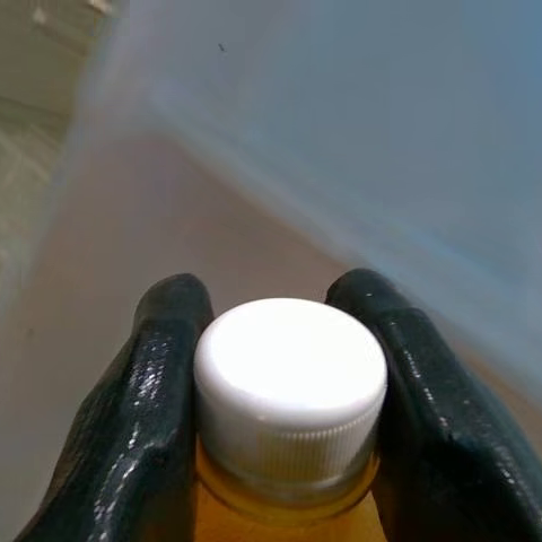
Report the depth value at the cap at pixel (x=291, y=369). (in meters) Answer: 0.06 meters
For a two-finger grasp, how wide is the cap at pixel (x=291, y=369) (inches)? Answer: 1 inch
